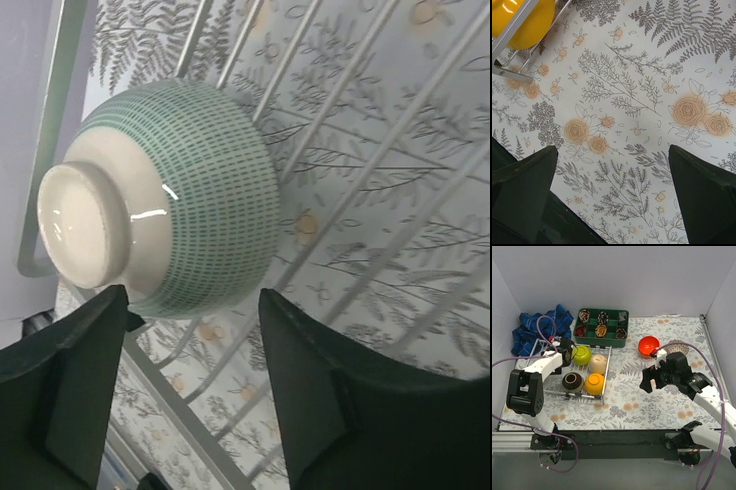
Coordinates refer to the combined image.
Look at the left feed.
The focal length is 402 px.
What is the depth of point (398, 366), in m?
0.079
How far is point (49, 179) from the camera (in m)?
0.152
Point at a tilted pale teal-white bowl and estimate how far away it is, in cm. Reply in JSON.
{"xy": [183, 194], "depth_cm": 13.8}
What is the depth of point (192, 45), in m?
0.218
